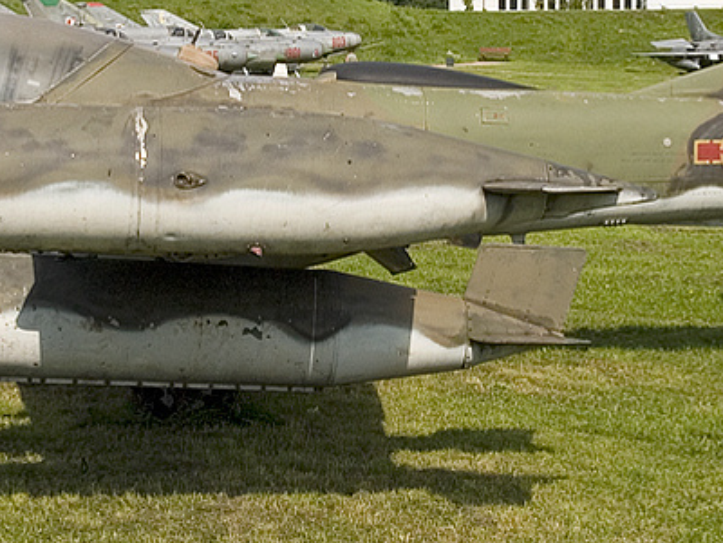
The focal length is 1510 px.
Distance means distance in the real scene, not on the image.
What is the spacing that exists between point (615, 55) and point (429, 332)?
196 feet

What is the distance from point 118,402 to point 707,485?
3.58 metres

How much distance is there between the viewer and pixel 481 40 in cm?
6817

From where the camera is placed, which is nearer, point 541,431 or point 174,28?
point 541,431

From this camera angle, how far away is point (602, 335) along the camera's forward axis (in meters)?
11.7

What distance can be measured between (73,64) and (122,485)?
216 cm

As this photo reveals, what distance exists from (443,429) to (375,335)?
6.15 feet

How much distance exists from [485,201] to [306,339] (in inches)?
47.4

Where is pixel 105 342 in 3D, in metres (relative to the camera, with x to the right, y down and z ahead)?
(-1.18, 0.33, 7.02)

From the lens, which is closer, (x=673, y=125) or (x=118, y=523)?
(x=118, y=523)

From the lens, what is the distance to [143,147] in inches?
248

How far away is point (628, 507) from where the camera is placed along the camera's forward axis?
24.5 ft

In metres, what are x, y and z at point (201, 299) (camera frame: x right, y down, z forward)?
(-0.75, 0.13, 7.13)

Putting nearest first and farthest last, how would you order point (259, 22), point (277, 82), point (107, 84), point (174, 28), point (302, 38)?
point (107, 84) → point (277, 82) → point (174, 28) → point (302, 38) → point (259, 22)

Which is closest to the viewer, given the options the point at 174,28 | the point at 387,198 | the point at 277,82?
the point at 387,198

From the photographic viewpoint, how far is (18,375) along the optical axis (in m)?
7.10

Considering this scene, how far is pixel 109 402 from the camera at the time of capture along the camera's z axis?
931 cm

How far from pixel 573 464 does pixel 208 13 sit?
69.9m

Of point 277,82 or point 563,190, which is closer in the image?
point 563,190

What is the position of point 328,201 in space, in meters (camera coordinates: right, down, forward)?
(-0.14, -0.29, 6.33)

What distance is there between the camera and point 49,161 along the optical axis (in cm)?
621

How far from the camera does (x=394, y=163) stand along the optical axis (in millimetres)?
6408

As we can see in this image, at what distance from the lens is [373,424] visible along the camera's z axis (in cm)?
892
